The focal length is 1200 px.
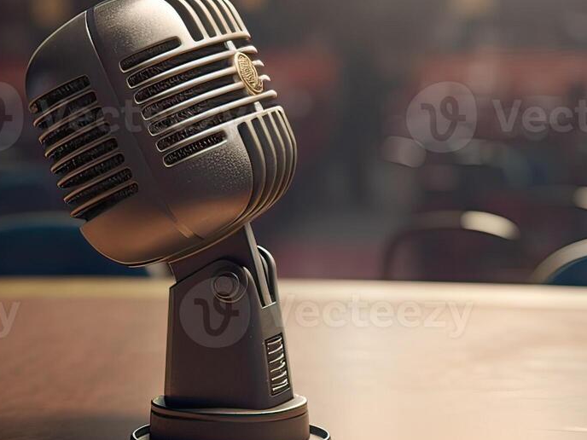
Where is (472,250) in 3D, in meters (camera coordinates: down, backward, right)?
(0.07, -2.83, 0.42)

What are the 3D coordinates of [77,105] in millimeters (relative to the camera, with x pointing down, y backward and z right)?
(-82, -855, -155)

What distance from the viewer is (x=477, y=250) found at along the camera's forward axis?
2.81 metres

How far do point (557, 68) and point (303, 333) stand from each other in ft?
33.8

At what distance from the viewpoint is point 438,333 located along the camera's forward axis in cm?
143

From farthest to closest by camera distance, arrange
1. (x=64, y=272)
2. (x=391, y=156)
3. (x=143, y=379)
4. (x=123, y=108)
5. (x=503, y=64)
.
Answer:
(x=503, y=64) → (x=391, y=156) → (x=64, y=272) → (x=143, y=379) → (x=123, y=108)

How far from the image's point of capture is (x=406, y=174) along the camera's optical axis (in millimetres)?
9911

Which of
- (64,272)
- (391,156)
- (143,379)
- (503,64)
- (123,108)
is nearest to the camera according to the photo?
(123,108)

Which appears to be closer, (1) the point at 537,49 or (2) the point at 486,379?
(2) the point at 486,379

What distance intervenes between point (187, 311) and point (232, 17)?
224mm

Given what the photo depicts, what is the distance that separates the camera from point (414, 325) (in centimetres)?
149

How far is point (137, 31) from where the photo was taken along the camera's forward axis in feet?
2.75

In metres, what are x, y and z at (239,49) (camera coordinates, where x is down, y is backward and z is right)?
(-0.13, -0.89, -0.04)

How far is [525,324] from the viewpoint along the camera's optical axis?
58.9 inches

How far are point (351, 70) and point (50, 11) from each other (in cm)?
414

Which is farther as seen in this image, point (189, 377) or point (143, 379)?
point (143, 379)

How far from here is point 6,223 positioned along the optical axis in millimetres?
2276

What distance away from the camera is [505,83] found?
11.4 metres

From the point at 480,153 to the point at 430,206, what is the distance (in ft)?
3.43

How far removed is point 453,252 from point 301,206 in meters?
6.47

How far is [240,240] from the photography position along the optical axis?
2.95ft

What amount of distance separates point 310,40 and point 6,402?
1237 cm

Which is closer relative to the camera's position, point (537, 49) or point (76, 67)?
point (76, 67)
